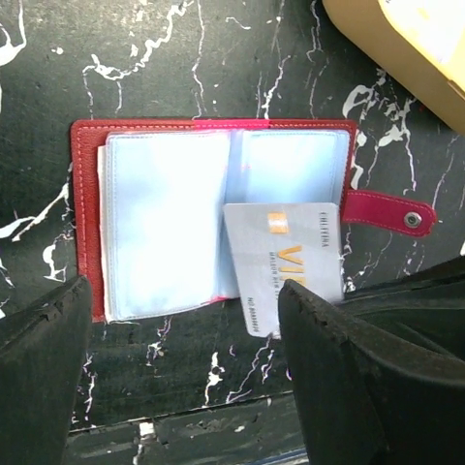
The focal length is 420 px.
the white credit card seen at (284,234) z distance from camera - 200 millimeters
the red card holder seen at (407,217) lateral side - right
end effector to the red card holder seen at (407,217) axial - 84 millimeters
